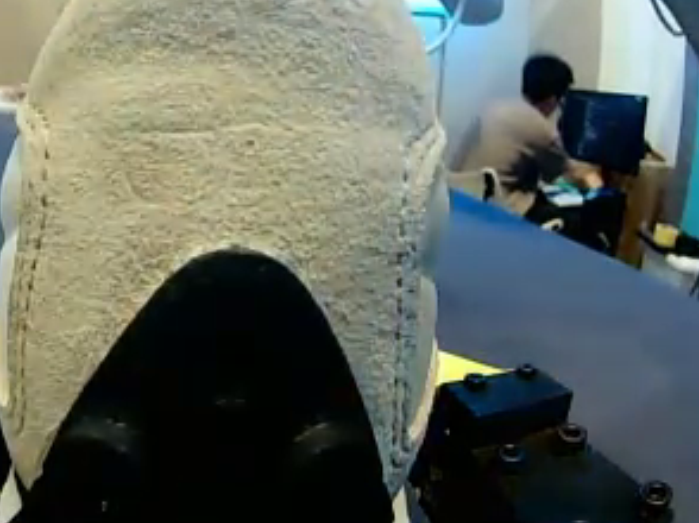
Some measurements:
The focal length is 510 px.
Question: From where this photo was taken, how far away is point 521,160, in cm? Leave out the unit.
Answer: 192.0

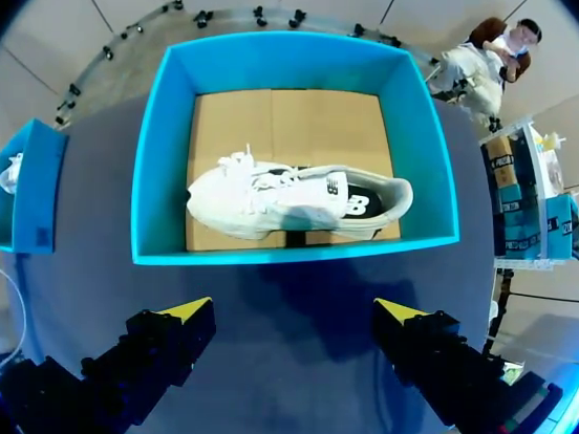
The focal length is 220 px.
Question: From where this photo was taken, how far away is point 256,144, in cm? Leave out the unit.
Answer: 34.6

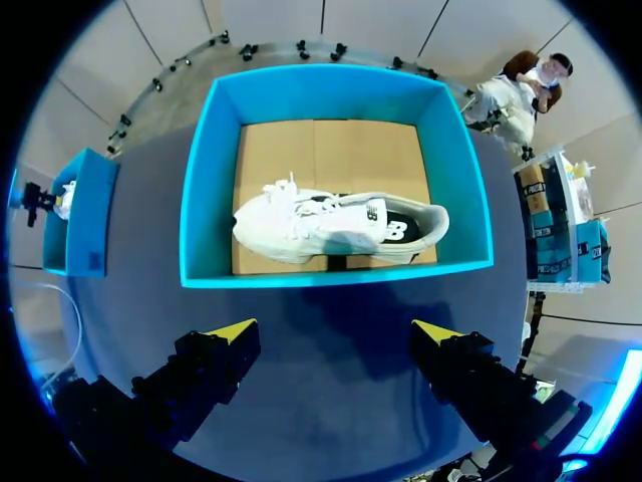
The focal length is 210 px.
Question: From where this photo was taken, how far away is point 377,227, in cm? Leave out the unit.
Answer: 23.0

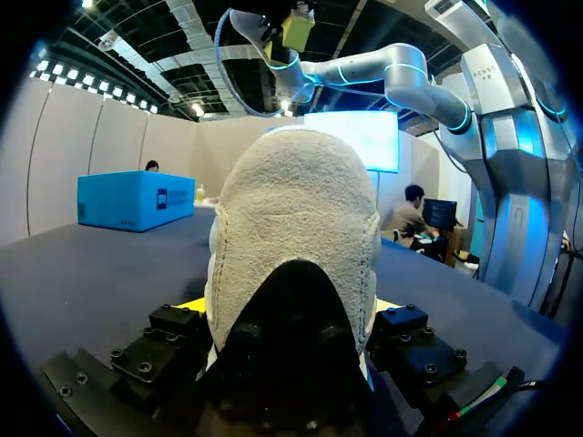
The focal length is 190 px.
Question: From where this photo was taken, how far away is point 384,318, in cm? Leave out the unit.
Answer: 7.0

